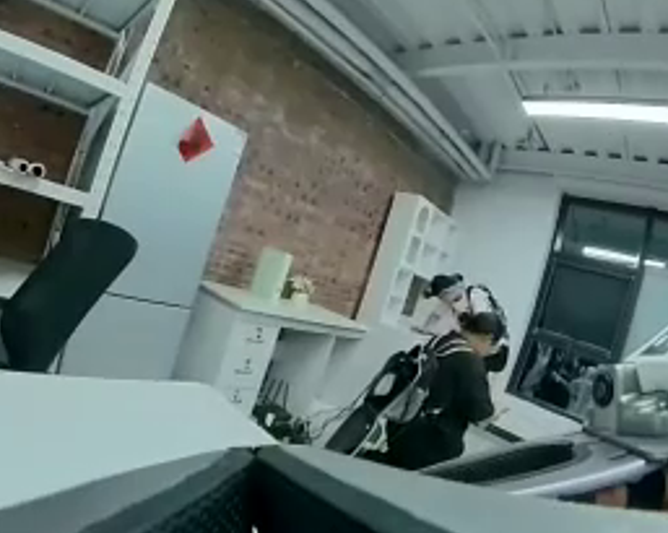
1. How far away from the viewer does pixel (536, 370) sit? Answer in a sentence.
Pixel (536, 370) sits 409.8 centimeters from the camera.
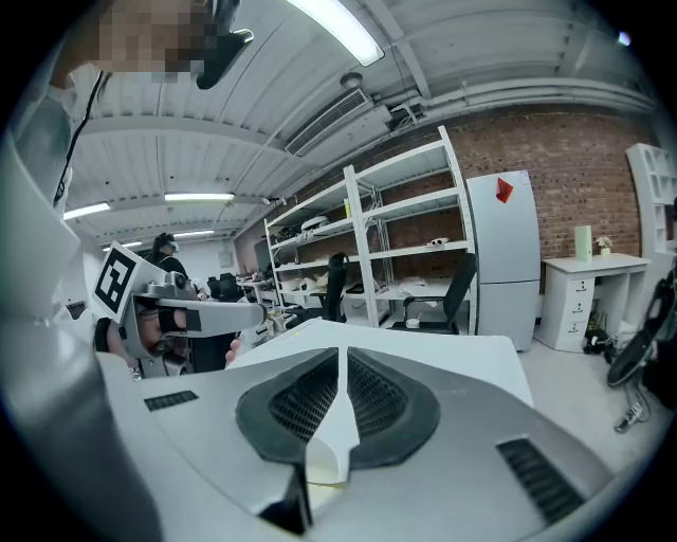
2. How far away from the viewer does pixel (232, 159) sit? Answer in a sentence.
Pixel (232, 159) sits 201.2 centimeters from the camera.
